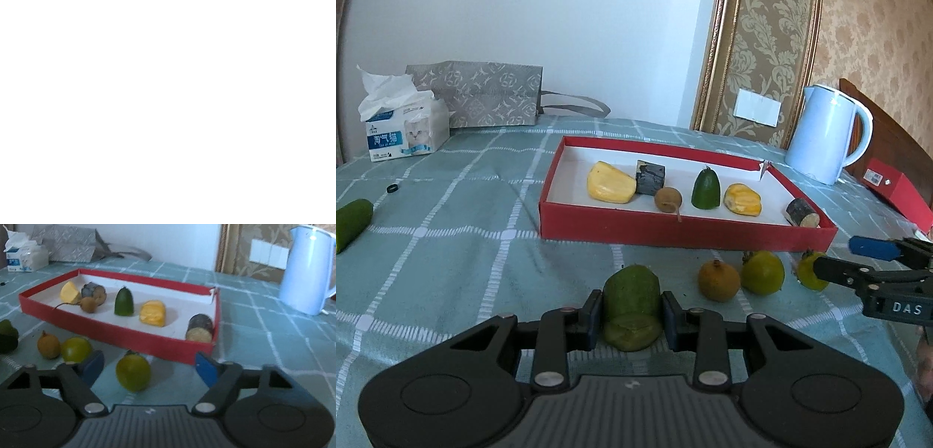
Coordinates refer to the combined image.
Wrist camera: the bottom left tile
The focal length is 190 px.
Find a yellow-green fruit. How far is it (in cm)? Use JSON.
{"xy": [133, 375], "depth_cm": 16.2}
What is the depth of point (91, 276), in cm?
42.5
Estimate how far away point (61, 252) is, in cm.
59.1
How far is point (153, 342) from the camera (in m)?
0.21
